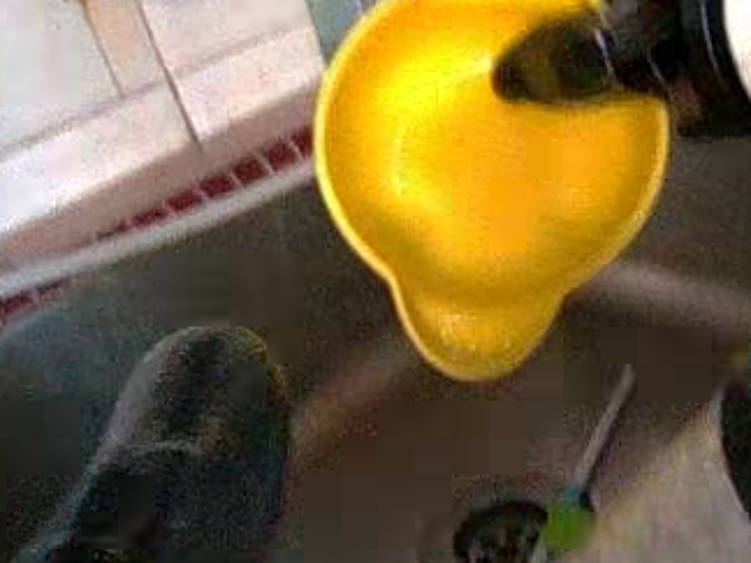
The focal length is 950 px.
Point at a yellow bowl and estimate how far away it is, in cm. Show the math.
Position in the image: (485, 202)
Edge pixels: (360, 22), (618, 251)
Span in pixels = √((618 - 360)² + (251 - 22)²) = 345 px
Physical span ≈ 10.9 cm
Distance from the camera = focal length × physical span / span in pixels = 950 × 10.9 / 345 = 30.0 cm
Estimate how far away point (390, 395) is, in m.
0.534
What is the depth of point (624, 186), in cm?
30.5
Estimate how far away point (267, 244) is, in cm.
47.3
